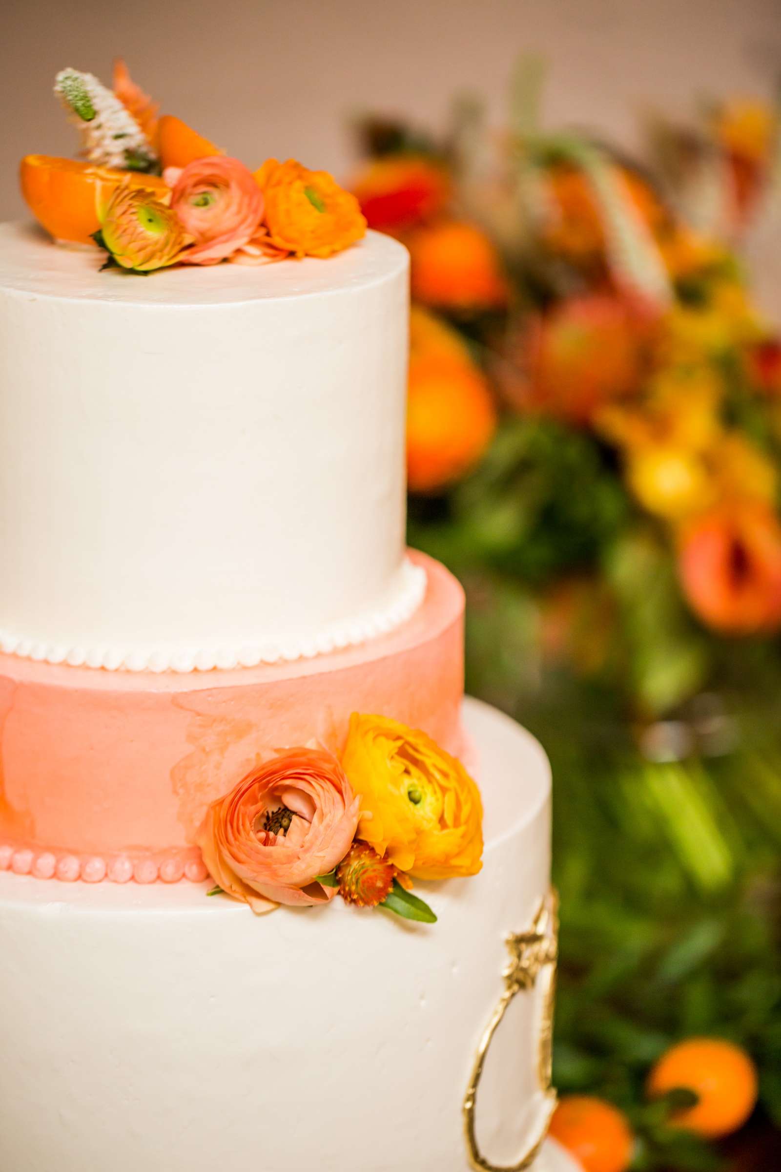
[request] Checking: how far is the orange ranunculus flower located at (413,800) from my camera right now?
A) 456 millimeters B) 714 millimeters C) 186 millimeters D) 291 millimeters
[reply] B
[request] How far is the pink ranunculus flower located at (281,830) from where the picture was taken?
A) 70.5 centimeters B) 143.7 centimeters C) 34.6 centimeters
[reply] A
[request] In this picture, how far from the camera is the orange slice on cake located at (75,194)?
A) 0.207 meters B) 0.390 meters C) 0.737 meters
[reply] C
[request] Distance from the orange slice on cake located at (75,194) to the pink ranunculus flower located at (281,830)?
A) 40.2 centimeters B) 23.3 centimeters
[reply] B
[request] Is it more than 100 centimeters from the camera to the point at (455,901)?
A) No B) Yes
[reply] A
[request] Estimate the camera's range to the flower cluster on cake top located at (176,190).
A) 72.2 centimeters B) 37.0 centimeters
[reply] A
